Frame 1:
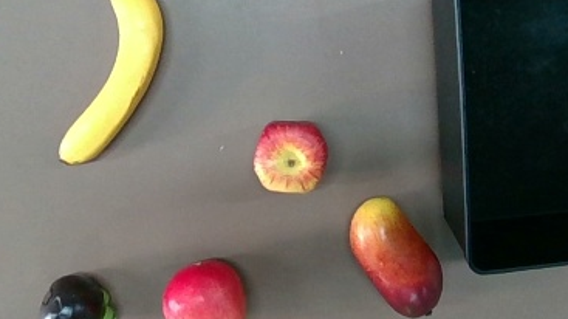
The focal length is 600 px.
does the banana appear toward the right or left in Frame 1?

left

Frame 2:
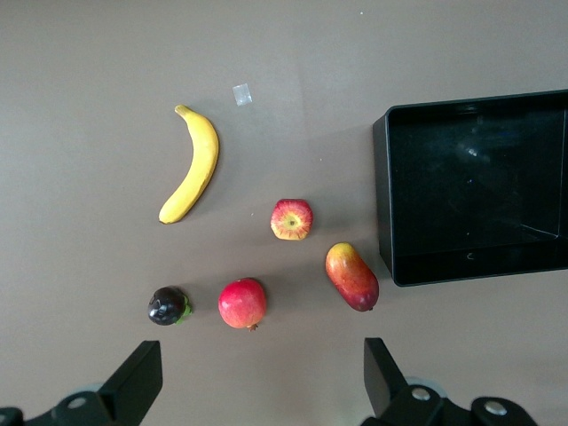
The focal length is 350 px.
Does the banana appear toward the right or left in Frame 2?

left

